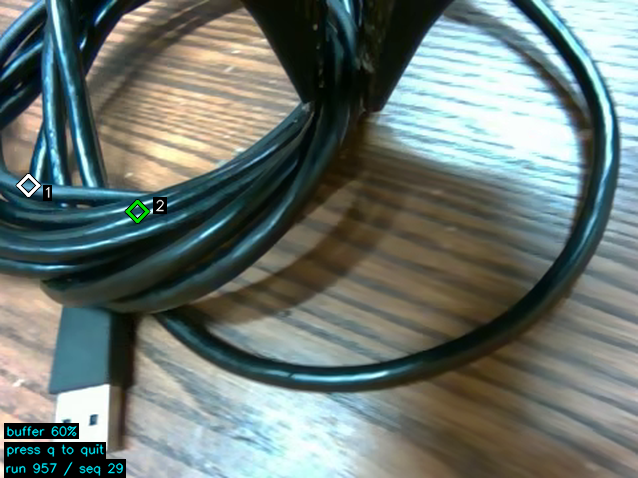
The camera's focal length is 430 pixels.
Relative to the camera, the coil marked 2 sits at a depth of 9.0 cm.
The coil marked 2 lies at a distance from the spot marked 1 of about 3.0 cm.
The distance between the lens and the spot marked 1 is 9.9 cm.
